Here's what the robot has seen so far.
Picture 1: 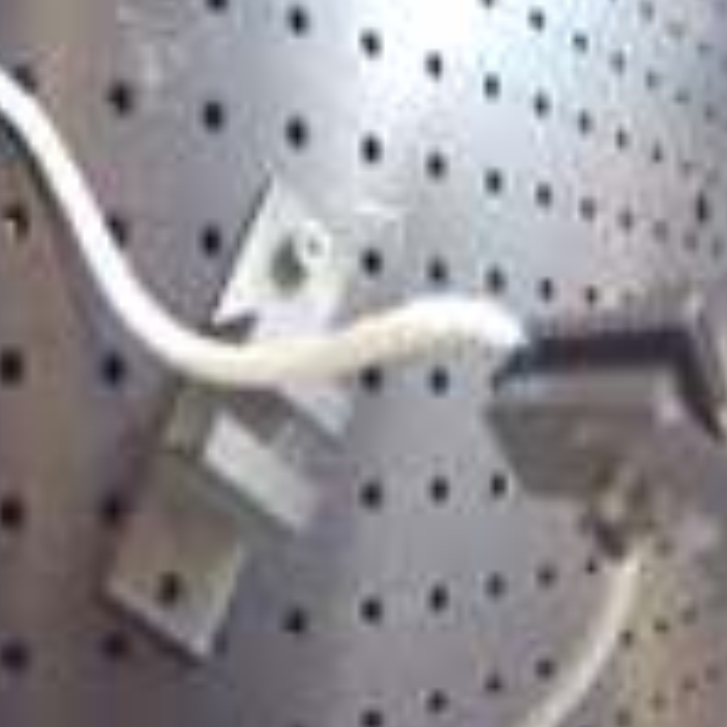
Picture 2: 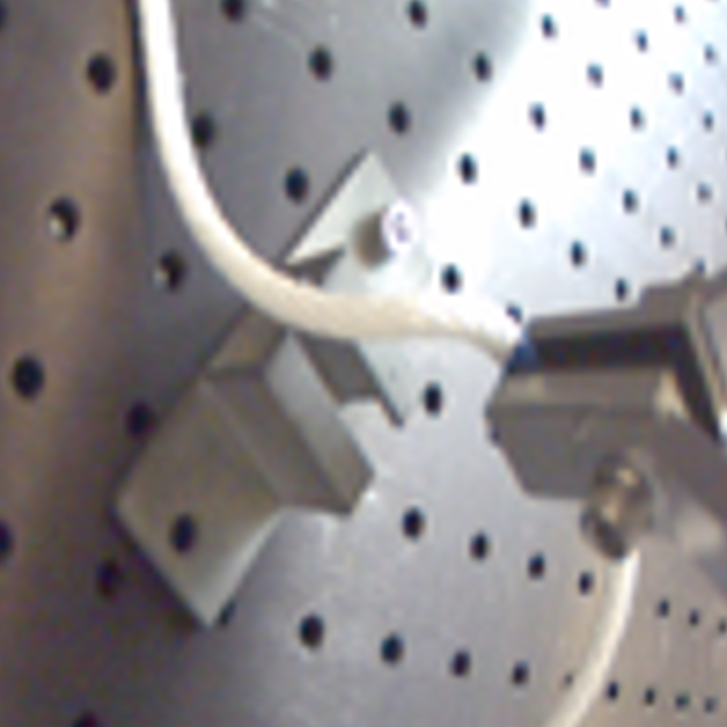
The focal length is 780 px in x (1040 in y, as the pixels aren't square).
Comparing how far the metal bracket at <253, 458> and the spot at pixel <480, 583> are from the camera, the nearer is the metal bracket at <253, 458>.
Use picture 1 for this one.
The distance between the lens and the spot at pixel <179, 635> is 17.1 cm.
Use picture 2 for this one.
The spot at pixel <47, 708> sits 13.4 cm from the camera.
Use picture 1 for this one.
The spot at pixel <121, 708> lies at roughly 16.5 cm from the camera.
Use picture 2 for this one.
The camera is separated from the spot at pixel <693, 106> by 27.7 cm.
